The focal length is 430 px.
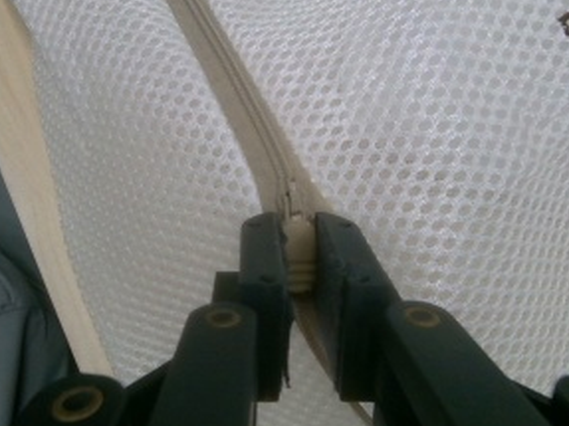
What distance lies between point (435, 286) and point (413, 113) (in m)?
0.054

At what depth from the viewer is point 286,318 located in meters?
0.078

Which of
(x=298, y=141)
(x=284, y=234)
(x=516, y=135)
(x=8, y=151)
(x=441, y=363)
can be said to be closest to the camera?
(x=441, y=363)

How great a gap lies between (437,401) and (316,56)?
10.6 centimetres

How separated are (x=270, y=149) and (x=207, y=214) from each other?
0.079 feet

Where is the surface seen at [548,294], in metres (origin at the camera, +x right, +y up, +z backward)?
(0.080, -0.025, -0.136)

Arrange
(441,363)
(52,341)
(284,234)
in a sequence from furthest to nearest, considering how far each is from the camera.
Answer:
(52,341), (284,234), (441,363)

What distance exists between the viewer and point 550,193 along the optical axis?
133 millimetres

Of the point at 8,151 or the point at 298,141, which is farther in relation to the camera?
the point at 8,151

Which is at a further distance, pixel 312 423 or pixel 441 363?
pixel 312 423

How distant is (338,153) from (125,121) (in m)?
0.060

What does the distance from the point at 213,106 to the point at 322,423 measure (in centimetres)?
9.0

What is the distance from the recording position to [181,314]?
0.118 metres

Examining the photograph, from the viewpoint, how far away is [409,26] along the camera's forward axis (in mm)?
131

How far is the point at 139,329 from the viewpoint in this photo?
0.432 ft

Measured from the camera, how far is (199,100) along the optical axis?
0.112 metres

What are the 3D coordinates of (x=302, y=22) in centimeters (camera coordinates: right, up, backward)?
(0.6, 6.3, -14.5)

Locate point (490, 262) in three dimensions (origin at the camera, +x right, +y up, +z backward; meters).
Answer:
(0.057, -0.014, -0.123)

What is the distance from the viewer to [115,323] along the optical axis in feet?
0.461

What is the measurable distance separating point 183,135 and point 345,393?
7.3cm

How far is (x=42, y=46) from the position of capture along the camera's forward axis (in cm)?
13.3

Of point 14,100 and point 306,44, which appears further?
point 14,100

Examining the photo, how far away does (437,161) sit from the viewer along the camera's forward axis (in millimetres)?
128
